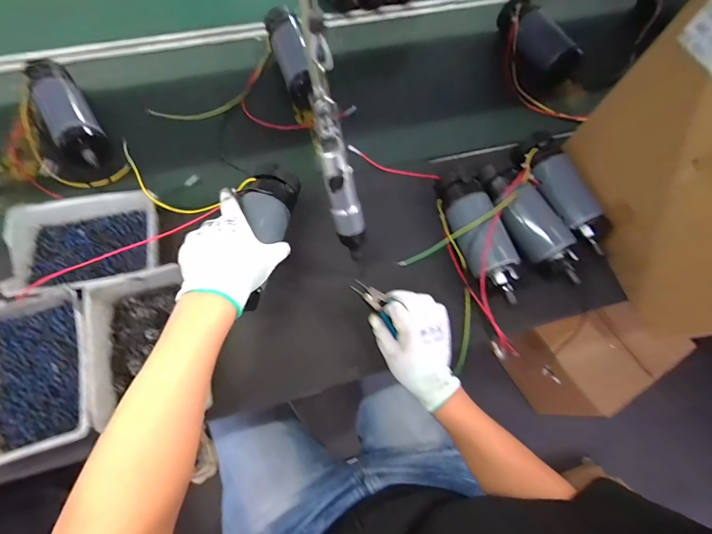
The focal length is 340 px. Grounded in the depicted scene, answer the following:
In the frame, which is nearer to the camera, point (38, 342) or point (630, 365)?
point (38, 342)

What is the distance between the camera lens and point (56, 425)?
441mm

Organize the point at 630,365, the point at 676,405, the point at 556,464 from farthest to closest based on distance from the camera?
the point at 676,405, the point at 556,464, the point at 630,365

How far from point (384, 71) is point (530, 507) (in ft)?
2.892

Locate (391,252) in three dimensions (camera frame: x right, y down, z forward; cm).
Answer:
(7.8, -3.0, 73.5)

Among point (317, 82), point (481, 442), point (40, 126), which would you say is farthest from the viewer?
point (40, 126)

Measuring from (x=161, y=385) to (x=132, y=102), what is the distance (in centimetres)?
73.7

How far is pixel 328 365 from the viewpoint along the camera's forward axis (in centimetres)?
49.4

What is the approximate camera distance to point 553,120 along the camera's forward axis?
70.8 centimetres

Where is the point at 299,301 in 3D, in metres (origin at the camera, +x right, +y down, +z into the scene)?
(-0.087, 0.055, 0.528)

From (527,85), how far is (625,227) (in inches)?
19.28

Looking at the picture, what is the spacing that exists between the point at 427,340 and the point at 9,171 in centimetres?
78.7

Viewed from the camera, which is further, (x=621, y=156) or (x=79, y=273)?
(x=79, y=273)

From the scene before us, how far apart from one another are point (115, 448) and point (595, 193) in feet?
2.388

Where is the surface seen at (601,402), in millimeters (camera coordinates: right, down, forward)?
(660, 364, 891)

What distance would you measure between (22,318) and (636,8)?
69.01 inches

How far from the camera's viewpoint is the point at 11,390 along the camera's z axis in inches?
17.88

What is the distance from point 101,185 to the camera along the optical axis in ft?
1.989

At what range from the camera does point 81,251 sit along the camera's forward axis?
53.7 cm

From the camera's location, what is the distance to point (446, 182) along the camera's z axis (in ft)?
1.835

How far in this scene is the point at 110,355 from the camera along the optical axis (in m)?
0.464

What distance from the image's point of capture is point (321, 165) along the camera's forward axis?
1.332 feet

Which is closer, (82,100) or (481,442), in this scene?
(481,442)
